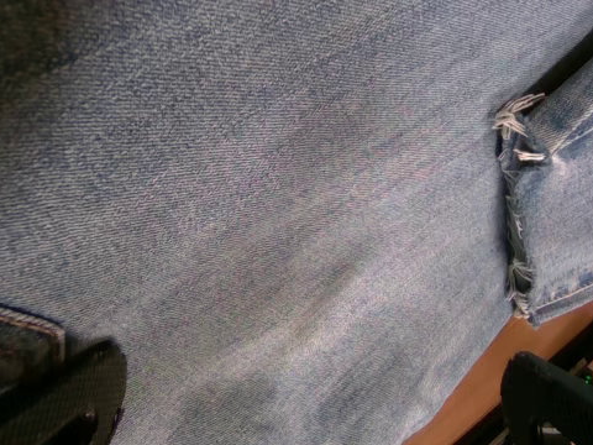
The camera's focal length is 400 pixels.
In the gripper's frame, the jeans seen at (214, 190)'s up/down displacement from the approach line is 3.8 centimeters up.
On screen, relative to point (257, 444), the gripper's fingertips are higher.
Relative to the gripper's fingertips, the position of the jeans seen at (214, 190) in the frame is higher.
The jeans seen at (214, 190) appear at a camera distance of 9.4 centimeters.
